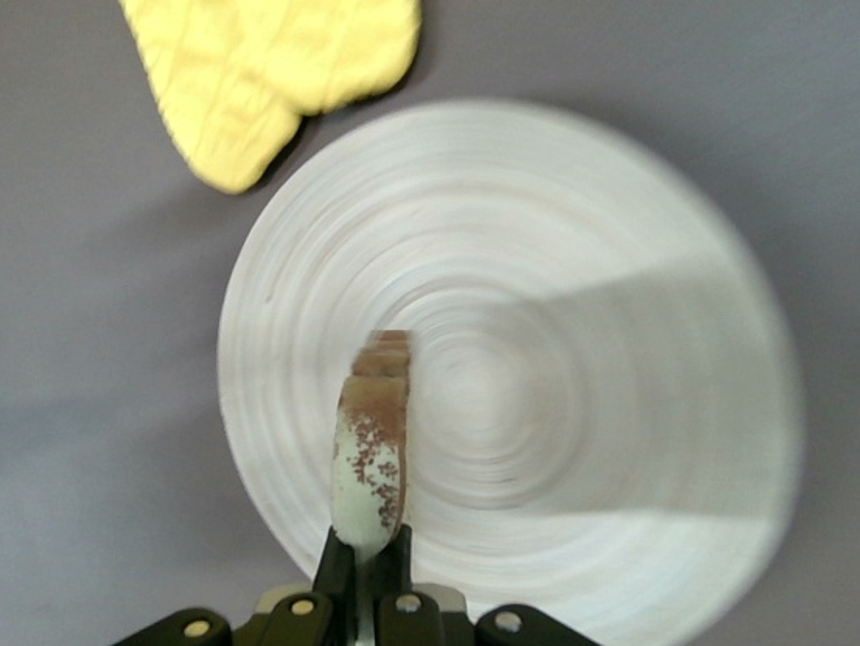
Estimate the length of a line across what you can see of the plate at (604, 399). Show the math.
True span ≈ 30.7 cm
Edges: (230, 286), (800, 440)
Apparent span = √((800 − 230)² + (440 − 286)²) = 590 px
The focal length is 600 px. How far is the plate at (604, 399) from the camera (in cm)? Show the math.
Depth = focal length × true span ÷ apparent span = 600 × 30.7 ÷ 590 = 31.2 cm
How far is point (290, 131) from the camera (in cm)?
34.2
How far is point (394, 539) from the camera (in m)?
0.147
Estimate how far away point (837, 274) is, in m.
0.261
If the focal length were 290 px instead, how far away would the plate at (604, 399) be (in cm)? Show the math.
Depth = focal length × true span ÷ apparent span = 290 × 30.7 ÷ 590 = 15.1 cm
